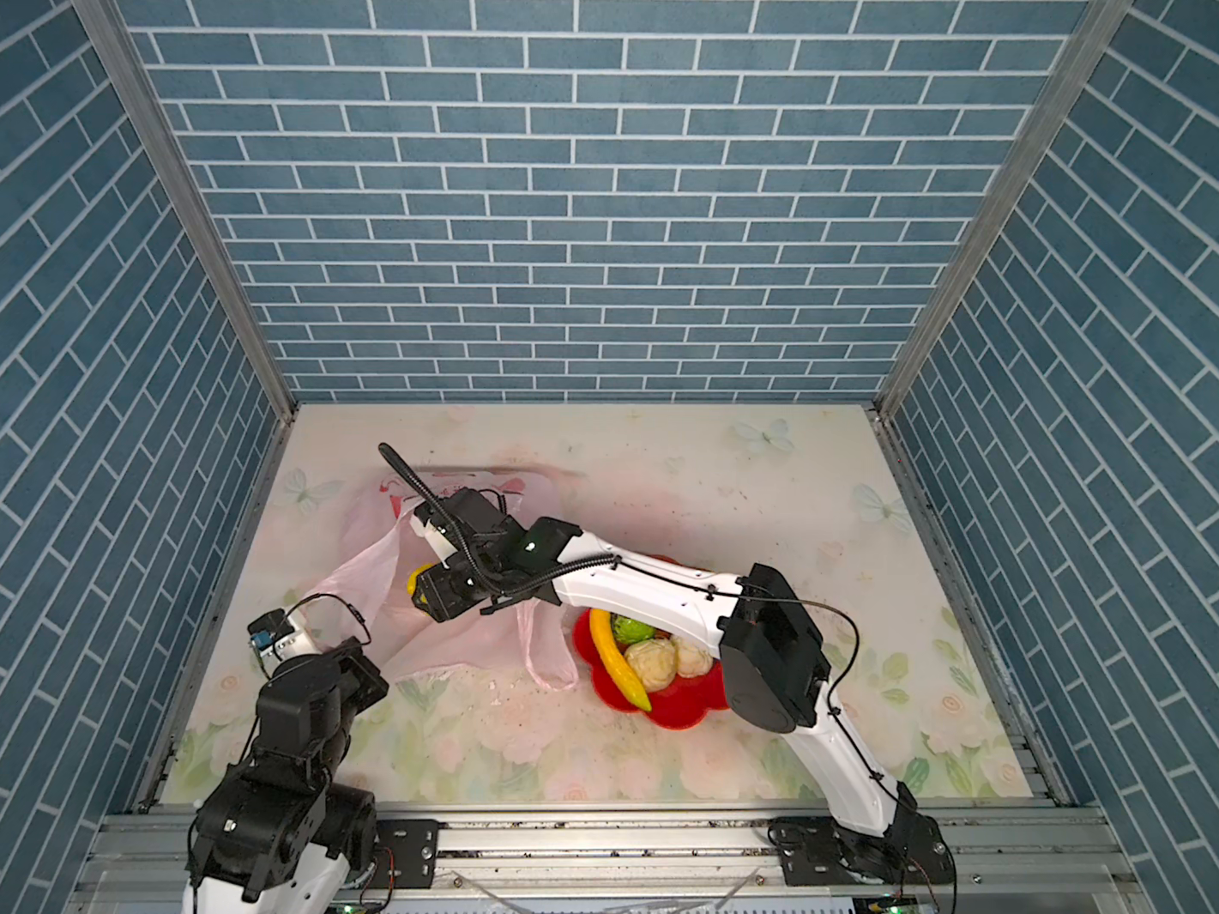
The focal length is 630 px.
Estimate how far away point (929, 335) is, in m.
1.138
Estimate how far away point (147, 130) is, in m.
0.844
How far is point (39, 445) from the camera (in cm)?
67.7
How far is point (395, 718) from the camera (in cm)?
85.6
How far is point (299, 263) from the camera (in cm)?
103.2
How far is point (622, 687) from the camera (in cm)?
82.7
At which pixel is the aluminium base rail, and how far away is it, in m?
(986, 853), 0.771 m
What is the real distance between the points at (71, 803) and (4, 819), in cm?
9.2
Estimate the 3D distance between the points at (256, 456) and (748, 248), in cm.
94.4
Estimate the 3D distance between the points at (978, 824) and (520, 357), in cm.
96.6
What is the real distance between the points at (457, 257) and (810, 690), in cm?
80.4
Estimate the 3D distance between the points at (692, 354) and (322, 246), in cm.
66.4
